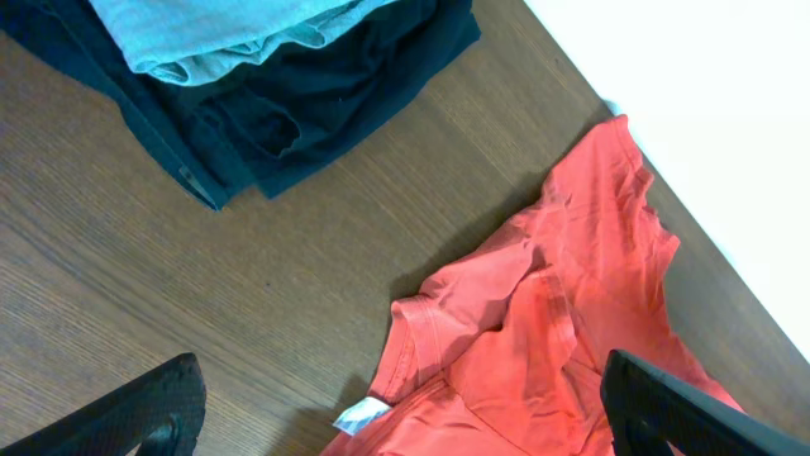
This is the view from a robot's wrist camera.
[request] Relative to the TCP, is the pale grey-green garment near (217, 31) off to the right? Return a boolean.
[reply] false
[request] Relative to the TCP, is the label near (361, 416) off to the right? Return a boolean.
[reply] false
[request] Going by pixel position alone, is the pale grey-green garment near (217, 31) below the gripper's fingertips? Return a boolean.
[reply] false
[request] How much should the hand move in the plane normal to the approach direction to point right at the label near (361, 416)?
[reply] 3.4 centimeters left, 19.8 centimeters down
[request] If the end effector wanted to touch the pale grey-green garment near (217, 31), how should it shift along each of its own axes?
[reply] 10.4 centimeters left, 7.1 centimeters up, 18.0 centimeters forward
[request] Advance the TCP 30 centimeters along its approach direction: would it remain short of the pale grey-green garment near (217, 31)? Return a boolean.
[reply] false
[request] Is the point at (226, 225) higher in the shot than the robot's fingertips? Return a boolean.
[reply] true
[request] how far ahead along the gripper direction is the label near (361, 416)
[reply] approximately 15.0 centimeters
